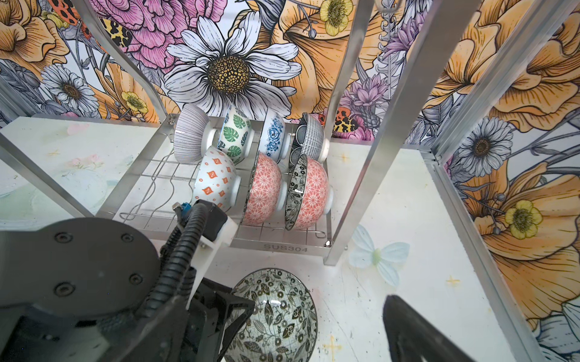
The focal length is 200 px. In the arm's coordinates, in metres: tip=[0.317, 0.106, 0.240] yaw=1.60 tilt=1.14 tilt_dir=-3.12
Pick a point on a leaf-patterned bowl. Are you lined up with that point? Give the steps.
Leaf-patterned bowl: pixel (276, 336)
Spot straight below the gripper: (279, 344)
Offset right in the image ≈ -0.004 m
Offset up in the image ≈ 0.009 m
Image right, in the arm's axes = (cos(yaw), sin(yaw)) = (cos(1.60), sin(1.60)) = (-0.029, 1.000)
Image up, in the arm's axes = (-sin(yaw), cos(yaw)) = (-1.000, -0.029)
Move = offset right × image right + offset up × image up = -0.004 × (-0.029, 1.000) + 0.009 × (-1.000, -0.029) = (-0.009, -0.004) m
New position = tip + move = (0.317, 0.106) + (-0.009, -0.004) = (0.308, 0.102) m
Distance to move = √((-0.009)² + (-0.004)²) = 0.010 m
Lined up (within 0.02 m)? 0.010 < 0.02, so yes
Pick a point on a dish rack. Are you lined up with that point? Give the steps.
Dish rack: pixel (164, 185)
Spot straight below the gripper: (279, 344)
Offset right in the image ≈ -0.249 m
Offset up in the image ≈ 0.265 m
Image right, in the arm's axes = (cos(yaw), sin(yaw)) = (cos(1.60), sin(1.60)) = (-0.029, 1.000)
Image up, in the arm's axes = (-sin(yaw), cos(yaw)) = (-1.000, -0.029)
Move = offset right × image right + offset up × image up = -0.249 × (-0.029, 1.000) + 0.265 × (-1.000, -0.029) = (-0.258, -0.257) m
New position = tip + move = (0.317, 0.106) + (-0.258, -0.257) = (0.059, -0.151) m
Distance to move = √((-0.258)² + (-0.257)²) = 0.364 m
Lined up (within 0.02 m)? 0.364 ≥ 0.02, so no
